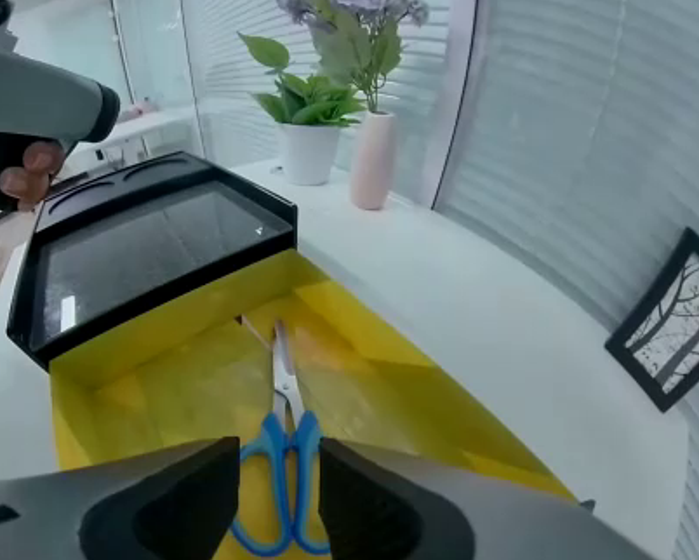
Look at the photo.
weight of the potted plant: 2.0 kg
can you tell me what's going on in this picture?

a gripper is over an open yellow box with blue-handled scissors inside, on a white table with plants, a vase and a framed picture, while a hand shows at the left.

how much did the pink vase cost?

i can't tell what the vase cost just from a photo.

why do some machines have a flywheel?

a flywheel stores spinning energy so the machine runs more smoothly.

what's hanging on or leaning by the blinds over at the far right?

it's a black-framed picture of bare tree branches.

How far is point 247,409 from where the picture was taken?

Roughly 5.7 in.

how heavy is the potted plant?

2.0 kg

